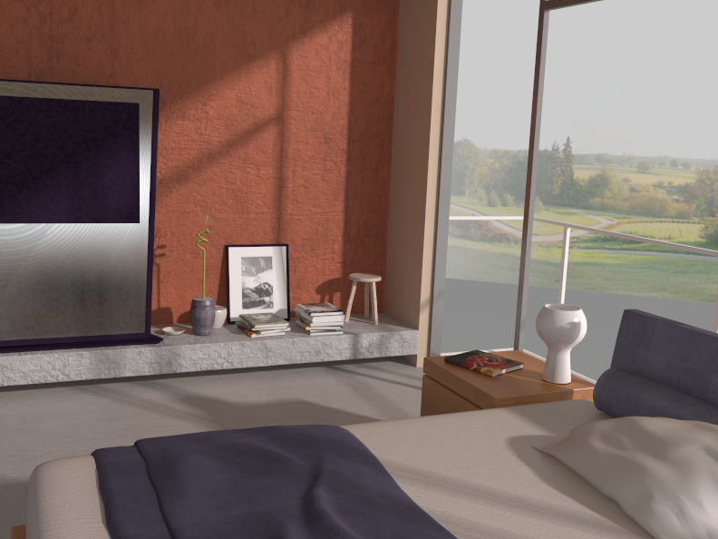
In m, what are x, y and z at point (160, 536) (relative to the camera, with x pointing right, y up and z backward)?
(-0.51, -0.69, -2.10)

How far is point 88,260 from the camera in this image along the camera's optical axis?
484 cm

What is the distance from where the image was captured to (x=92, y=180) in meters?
4.80

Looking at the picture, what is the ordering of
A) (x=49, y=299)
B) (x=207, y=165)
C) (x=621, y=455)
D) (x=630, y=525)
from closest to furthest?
(x=630, y=525) → (x=621, y=455) → (x=49, y=299) → (x=207, y=165)

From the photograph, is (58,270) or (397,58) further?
(397,58)

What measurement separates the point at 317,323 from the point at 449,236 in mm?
17538

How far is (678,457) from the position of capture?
2.41m

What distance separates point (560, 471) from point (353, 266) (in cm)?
355

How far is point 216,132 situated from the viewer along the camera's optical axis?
548 centimetres

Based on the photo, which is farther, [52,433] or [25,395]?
[25,395]

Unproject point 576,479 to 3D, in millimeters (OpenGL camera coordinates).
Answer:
(698, -674, -2611)

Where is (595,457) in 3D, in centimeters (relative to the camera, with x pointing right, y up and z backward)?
(75, -59, -257)

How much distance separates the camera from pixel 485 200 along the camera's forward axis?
2229 cm

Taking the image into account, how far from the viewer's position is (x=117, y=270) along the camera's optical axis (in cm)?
492

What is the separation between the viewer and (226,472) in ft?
8.10

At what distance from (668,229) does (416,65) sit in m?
17.3

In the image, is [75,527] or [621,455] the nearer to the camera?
[75,527]

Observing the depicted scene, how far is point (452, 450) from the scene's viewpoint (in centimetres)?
280

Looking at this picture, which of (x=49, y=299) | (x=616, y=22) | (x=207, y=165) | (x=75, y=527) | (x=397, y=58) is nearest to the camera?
(x=75, y=527)

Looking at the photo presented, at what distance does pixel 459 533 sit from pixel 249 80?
3997 mm

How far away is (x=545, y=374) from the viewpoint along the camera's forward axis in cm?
366

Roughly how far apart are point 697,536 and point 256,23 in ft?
14.3

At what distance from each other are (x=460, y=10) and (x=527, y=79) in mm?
16892
